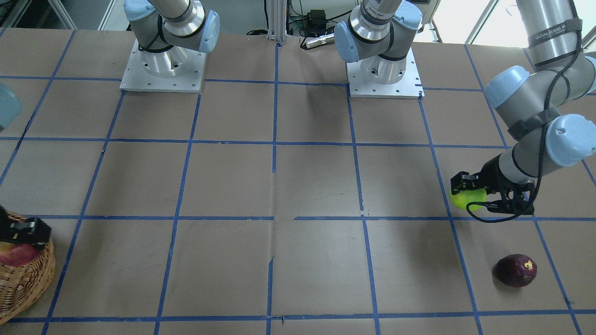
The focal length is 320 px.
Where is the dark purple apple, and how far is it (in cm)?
(514, 270), 74.6 cm
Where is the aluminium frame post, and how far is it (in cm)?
(277, 31), 115.8 cm
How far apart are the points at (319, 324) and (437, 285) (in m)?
0.30
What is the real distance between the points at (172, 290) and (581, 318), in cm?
96.2
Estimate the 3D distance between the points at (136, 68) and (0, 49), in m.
0.48
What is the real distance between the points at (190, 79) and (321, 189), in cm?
57.0
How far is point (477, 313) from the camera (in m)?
0.76
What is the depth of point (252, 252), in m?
0.80
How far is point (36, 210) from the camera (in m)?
0.83
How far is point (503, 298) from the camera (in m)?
0.78
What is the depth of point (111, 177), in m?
0.89
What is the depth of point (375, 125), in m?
1.03
